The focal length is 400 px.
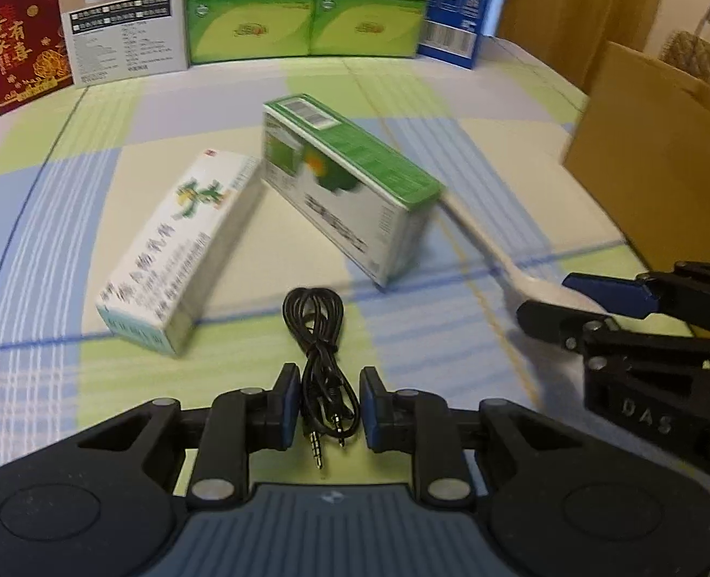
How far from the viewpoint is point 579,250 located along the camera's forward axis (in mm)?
259

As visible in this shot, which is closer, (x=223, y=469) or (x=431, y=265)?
(x=223, y=469)

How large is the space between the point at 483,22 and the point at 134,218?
0.435 meters

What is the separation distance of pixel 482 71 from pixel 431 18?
0.309 feet

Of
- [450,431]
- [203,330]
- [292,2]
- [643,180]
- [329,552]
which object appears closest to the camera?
[329,552]

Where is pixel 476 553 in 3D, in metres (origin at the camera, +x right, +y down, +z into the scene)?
(0.018, 0.038, 0.047)

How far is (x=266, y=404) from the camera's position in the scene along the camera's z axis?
0.106m

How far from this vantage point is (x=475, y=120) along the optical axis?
351mm

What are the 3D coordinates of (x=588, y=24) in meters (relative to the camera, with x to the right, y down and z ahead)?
(0.487, -0.529, 0.588)

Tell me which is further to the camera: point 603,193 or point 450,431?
point 603,193

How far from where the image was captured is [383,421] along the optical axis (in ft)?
0.326

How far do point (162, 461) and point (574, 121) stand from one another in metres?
0.504

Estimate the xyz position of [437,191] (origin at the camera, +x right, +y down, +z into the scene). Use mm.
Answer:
(39, -45, 183)

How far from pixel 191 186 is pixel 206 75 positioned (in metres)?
0.222

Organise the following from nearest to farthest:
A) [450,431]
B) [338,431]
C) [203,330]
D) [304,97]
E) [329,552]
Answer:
[329,552]
[450,431]
[338,431]
[203,330]
[304,97]

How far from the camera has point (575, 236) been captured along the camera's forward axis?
26.9cm

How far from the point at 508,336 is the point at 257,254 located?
0.145m

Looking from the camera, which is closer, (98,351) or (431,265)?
(98,351)

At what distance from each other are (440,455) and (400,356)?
120mm

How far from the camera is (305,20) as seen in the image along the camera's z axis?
35.8 cm

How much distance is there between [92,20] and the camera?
26.9cm

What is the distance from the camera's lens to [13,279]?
18.0 cm

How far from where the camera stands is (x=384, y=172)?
0.185 metres
